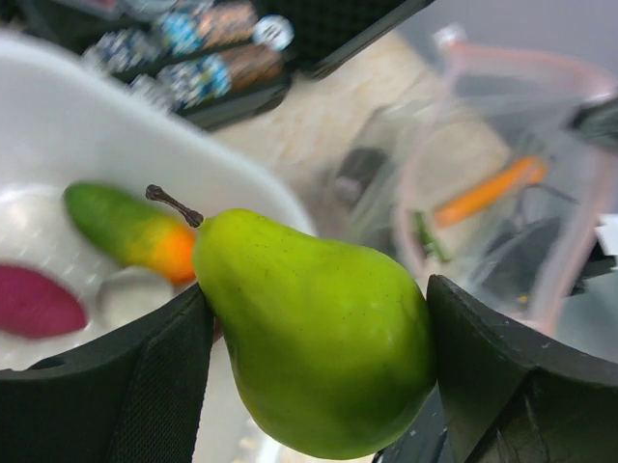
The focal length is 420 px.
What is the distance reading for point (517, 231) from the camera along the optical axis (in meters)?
0.248

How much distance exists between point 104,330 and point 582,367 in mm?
359

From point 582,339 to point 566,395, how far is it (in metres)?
0.661

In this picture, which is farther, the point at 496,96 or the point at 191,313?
the point at 496,96

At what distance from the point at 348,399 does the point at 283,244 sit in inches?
1.93

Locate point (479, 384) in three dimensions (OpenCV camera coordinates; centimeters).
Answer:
(4.0, 3.6, 9.5)

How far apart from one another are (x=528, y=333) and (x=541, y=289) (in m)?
0.165

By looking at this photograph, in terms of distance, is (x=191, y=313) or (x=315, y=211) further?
(x=315, y=211)

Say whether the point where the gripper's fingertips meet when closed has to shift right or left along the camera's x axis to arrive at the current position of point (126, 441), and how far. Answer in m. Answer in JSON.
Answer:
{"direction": "left", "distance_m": 0.040}

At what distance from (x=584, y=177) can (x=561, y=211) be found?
0.022m

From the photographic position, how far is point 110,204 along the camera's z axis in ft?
1.068

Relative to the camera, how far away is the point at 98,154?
32.0cm

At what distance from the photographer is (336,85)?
22.00 inches

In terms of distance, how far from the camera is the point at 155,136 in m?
0.288

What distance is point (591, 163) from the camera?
0.216 m

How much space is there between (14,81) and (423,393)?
0.965ft

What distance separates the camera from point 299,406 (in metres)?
0.116

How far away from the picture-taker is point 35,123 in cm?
29.8

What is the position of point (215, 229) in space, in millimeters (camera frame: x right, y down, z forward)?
(-29, -1, 134)

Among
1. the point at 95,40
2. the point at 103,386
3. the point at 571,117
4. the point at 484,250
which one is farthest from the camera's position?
the point at 95,40

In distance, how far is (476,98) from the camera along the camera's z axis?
22.7 centimetres

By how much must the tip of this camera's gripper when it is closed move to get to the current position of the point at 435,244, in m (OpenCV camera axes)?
(0.069, -0.012, 0.097)

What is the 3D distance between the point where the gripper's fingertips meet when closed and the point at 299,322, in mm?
34

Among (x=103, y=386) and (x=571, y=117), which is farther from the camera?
(x=571, y=117)

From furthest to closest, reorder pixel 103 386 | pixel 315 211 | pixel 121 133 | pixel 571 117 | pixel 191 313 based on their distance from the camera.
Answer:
pixel 315 211 > pixel 121 133 > pixel 571 117 > pixel 191 313 > pixel 103 386

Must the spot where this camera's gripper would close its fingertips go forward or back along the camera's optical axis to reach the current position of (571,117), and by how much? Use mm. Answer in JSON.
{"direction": "forward", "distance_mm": 57}

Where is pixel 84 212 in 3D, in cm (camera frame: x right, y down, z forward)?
(-17.0, -1.4, 32.1)
